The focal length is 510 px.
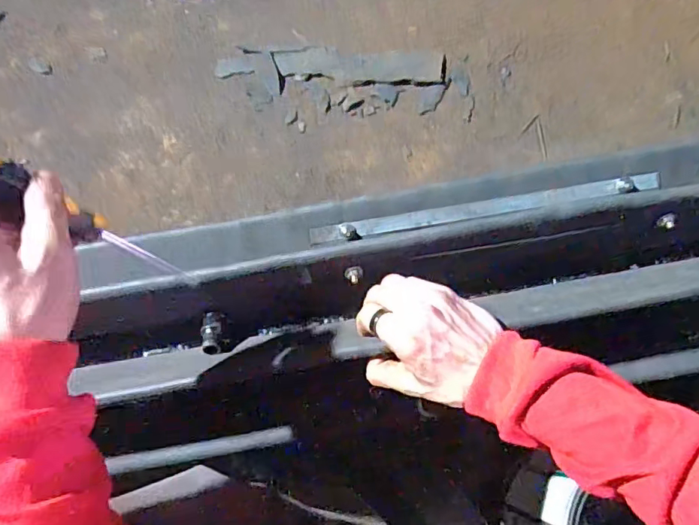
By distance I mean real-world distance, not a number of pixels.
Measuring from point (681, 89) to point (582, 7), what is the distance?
0.213 metres

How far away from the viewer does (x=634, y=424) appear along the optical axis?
30.4cm

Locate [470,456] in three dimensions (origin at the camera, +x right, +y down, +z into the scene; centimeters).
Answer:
(16.1, 25.7, 67.4)

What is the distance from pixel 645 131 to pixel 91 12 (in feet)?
3.175

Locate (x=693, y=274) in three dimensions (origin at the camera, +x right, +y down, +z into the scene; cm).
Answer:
(29.0, 1.0, 42.8)

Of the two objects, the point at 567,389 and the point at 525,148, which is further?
the point at 525,148

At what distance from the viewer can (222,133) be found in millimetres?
826

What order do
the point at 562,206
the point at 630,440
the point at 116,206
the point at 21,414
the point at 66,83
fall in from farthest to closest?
the point at 66,83 > the point at 116,206 > the point at 562,206 > the point at 630,440 > the point at 21,414

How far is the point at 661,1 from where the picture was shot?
2.867 ft

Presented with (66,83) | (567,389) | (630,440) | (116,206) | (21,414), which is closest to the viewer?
(21,414)

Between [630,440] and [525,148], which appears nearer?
[630,440]

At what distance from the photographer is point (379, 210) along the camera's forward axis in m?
0.489

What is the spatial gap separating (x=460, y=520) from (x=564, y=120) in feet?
2.048

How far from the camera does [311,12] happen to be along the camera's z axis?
0.886 m

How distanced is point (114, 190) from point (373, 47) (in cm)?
48.6

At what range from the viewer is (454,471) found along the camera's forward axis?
0.667m

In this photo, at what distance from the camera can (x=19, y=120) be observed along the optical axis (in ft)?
2.779

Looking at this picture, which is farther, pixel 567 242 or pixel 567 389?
pixel 567 242

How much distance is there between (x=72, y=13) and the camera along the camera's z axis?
2.973 ft

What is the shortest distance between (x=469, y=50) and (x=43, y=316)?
78.8cm

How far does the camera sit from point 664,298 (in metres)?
0.419

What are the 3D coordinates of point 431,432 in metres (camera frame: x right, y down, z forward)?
(0.110, 0.227, 0.677)

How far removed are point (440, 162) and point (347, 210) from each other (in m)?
0.374
